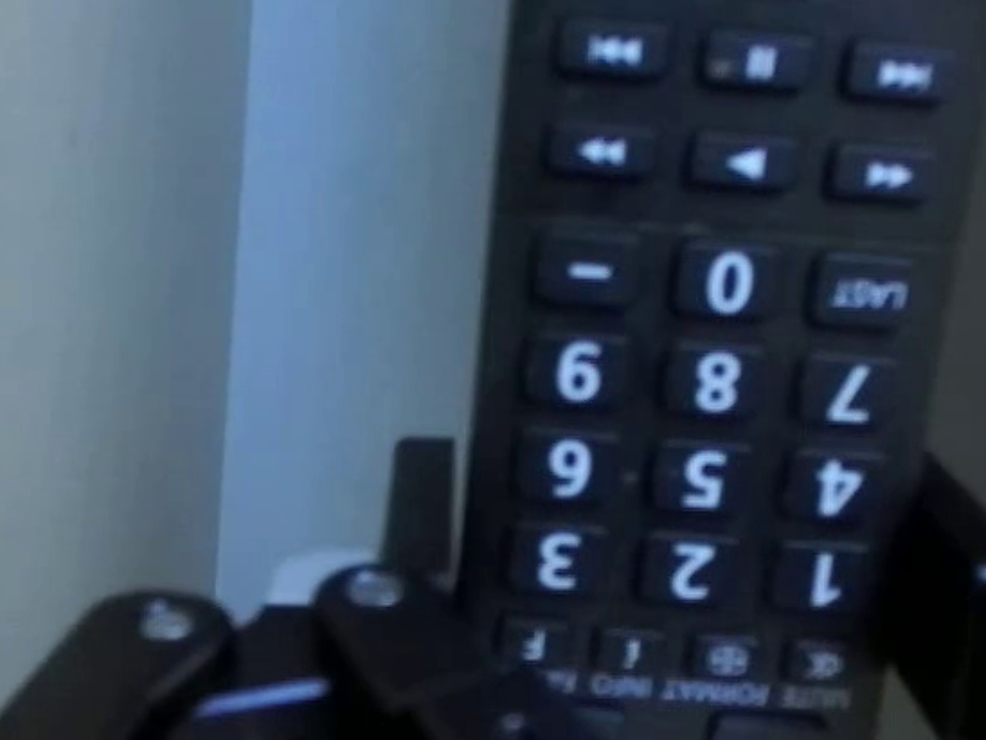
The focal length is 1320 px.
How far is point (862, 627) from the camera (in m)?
0.15
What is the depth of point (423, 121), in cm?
38.6
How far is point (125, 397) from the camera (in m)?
0.31
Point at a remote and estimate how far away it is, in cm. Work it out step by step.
Location: (727, 220)
Edge pixels: (490, 227), (952, 273)
Size in the image = √((952 - 490)² + (273 - 227)²) = 464 px
Physical size ≈ 4.9 cm
Distance from the camera = focal length × physical size / size in the image = 1320 × 4.9 / 464 = 13.9 cm
